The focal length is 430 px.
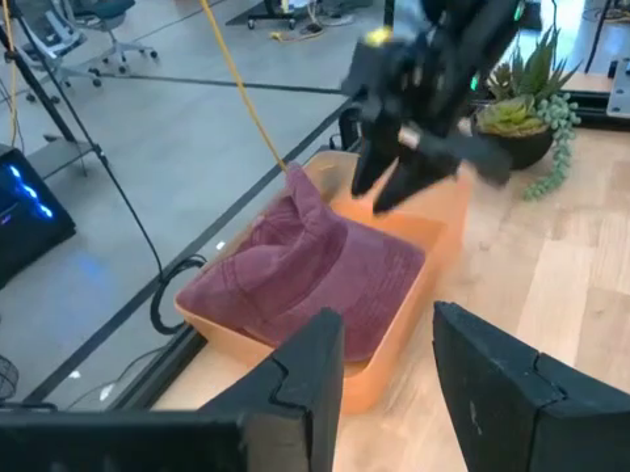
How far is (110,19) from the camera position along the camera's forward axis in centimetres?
411.1

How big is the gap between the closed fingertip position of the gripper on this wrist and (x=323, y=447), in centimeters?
4.1

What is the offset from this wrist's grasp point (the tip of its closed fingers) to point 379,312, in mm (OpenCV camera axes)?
(36, 43, 241)

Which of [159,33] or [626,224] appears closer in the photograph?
[626,224]

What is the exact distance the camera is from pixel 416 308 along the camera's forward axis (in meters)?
0.352

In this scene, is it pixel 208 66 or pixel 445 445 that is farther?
pixel 208 66

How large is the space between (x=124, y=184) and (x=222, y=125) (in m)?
0.741

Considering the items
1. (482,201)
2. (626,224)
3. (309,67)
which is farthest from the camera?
(309,67)

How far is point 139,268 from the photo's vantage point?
1.950 meters

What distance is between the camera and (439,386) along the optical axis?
32.6cm

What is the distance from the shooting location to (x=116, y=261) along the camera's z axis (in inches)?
79.94

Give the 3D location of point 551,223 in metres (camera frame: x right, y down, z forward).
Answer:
(0.248, -0.013, 0.427)

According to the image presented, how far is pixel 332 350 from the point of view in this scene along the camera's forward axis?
0.080m

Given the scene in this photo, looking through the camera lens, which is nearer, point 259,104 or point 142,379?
point 142,379

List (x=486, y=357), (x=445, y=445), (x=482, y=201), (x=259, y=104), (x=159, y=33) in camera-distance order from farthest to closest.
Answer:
(x=159, y=33) → (x=259, y=104) → (x=482, y=201) → (x=445, y=445) → (x=486, y=357)

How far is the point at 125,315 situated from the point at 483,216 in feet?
5.348

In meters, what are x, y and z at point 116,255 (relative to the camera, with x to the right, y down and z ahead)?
(-0.933, 0.091, 2.066)

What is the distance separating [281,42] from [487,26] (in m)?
4.046

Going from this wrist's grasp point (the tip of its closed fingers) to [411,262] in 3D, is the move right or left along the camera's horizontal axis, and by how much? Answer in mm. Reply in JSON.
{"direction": "right", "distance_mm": 64}

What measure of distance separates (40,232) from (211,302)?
2.214 meters

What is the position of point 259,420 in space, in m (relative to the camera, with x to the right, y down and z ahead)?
(-0.005, 0.017, 0.040)

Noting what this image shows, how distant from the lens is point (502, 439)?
0.066 m

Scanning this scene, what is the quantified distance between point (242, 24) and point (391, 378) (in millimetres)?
5063

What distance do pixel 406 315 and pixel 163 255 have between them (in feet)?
5.985

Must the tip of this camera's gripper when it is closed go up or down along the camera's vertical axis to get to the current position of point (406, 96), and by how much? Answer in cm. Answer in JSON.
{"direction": "up", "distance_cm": 12.7}

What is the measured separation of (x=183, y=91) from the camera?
353.2cm

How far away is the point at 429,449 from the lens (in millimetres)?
293
